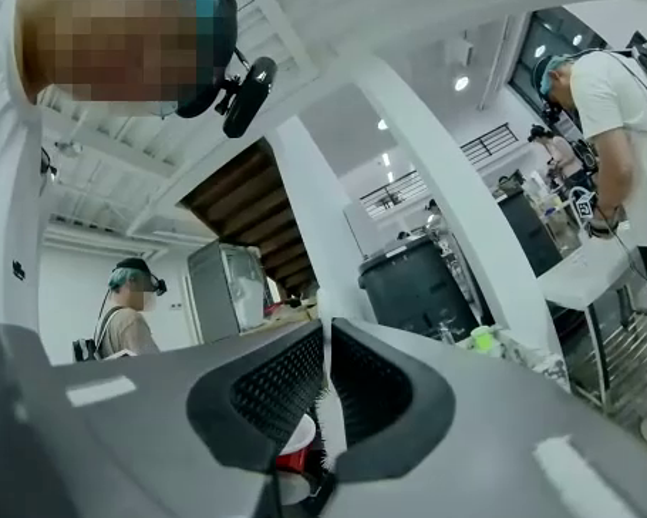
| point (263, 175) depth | 7.1ft |
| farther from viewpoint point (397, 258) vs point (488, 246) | Point (397, 258) |
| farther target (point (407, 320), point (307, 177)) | Point (307, 177) |
